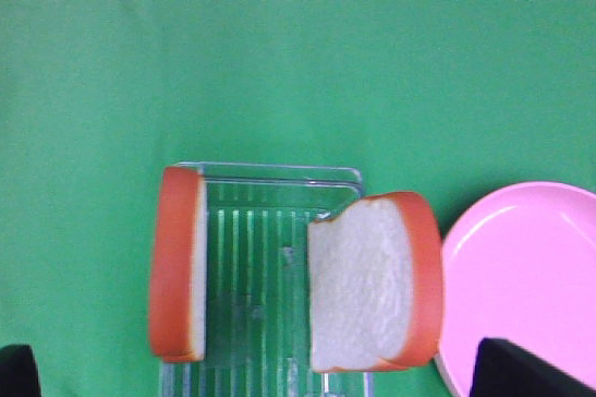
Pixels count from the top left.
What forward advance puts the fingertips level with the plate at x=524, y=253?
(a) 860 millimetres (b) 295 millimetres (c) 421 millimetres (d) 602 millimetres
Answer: (b) 295 millimetres
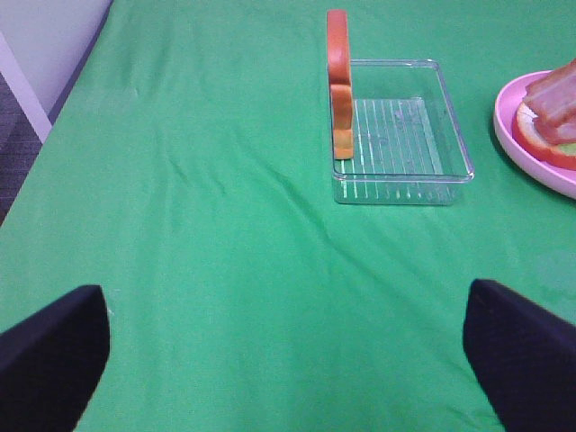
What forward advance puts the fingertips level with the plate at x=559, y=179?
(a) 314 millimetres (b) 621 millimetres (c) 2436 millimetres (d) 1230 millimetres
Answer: (a) 314 millimetres
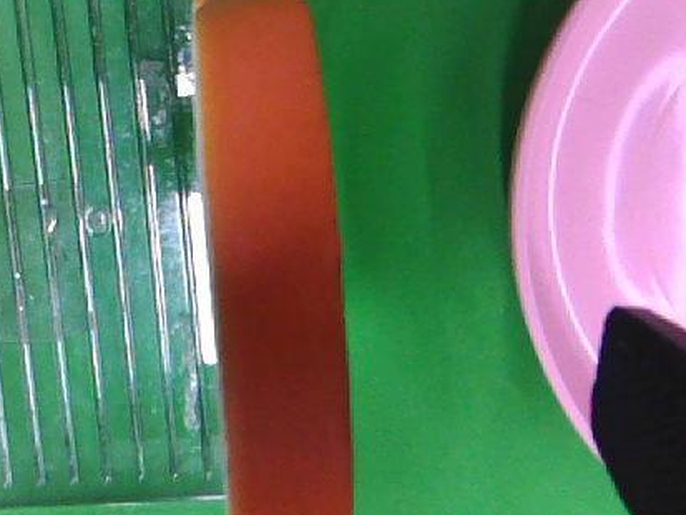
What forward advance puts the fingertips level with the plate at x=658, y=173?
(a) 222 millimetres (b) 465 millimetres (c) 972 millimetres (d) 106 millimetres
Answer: (d) 106 millimetres
